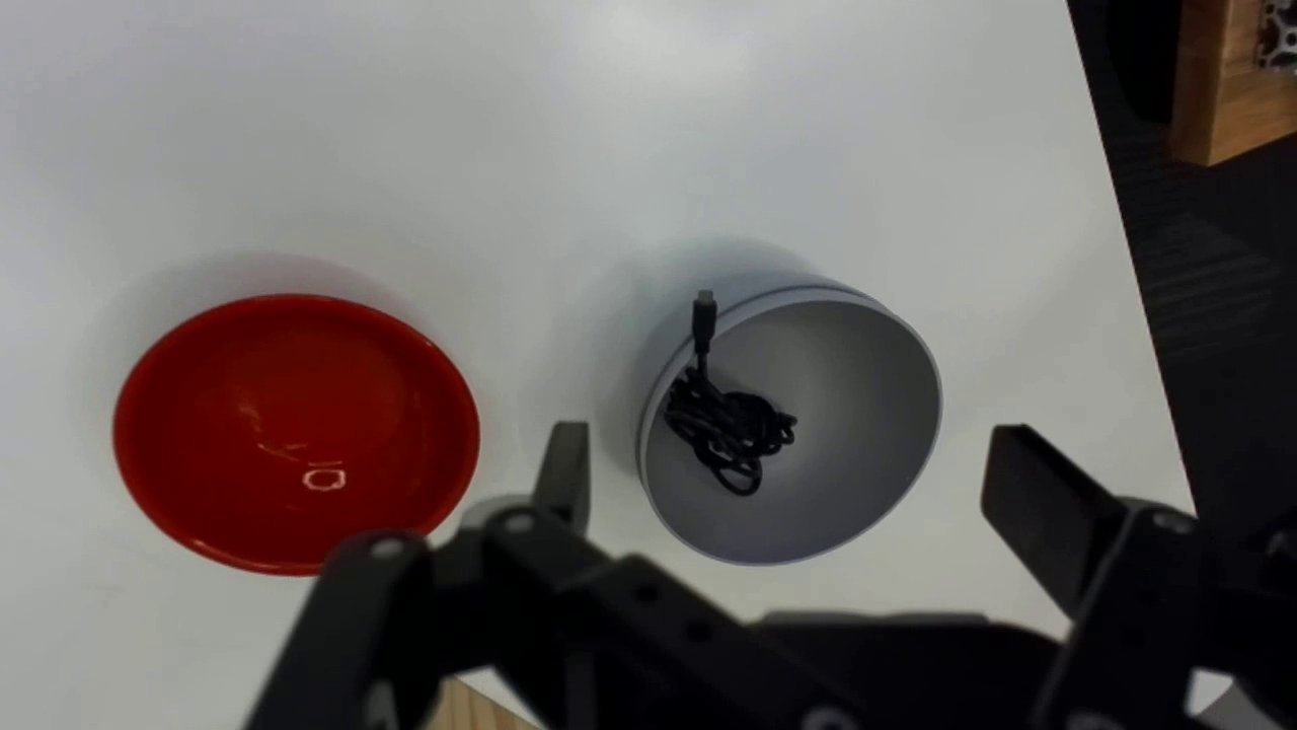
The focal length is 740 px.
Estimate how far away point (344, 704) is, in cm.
8.0
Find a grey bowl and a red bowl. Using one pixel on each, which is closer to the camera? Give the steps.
Grey bowl: pixel (861, 436), depth ≈ 46.0 cm
Red bowl: pixel (294, 436), depth ≈ 41.0 cm
Comparison: 41.0 < 46.0
Answer: red bowl
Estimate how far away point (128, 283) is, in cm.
36.0
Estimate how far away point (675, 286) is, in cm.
43.5
